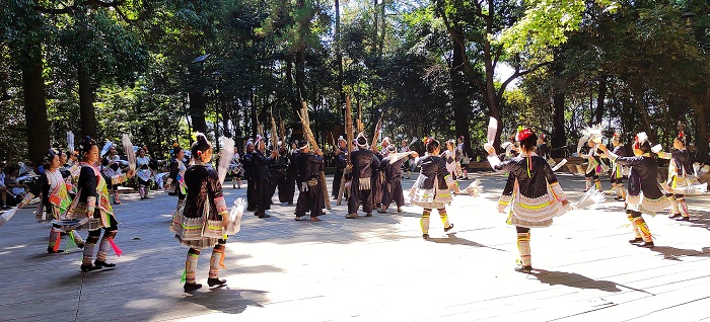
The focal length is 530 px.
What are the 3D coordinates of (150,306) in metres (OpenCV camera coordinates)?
(-1.97, 1.40, 5.14)

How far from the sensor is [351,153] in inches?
454

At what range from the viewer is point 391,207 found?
1323 centimetres

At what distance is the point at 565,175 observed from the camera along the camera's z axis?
72.8ft

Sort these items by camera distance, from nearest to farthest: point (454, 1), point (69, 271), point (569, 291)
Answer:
point (569, 291)
point (69, 271)
point (454, 1)

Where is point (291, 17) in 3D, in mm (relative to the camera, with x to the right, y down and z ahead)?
(-3359, -7604, 28297)

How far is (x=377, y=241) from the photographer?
27.1 ft

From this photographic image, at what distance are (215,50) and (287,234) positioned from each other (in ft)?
68.8

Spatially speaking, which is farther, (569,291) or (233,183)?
(233,183)

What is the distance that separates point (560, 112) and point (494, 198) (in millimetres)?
13585

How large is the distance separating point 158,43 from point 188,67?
28.3ft

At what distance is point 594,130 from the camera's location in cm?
733

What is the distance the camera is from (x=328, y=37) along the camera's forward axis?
31.9 metres

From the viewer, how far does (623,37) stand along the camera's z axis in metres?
18.0

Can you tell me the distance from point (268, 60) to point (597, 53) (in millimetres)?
16275

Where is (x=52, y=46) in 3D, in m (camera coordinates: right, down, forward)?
(-8.43, -3.21, 14.88)

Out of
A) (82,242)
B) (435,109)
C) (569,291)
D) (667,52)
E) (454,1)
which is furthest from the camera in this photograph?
(435,109)

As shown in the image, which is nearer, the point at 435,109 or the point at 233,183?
the point at 233,183

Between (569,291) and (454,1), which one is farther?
(454,1)

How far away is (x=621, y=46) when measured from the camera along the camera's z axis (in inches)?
710

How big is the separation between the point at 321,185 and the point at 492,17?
16.1 meters

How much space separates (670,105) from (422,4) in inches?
521

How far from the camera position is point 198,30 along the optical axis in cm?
1883
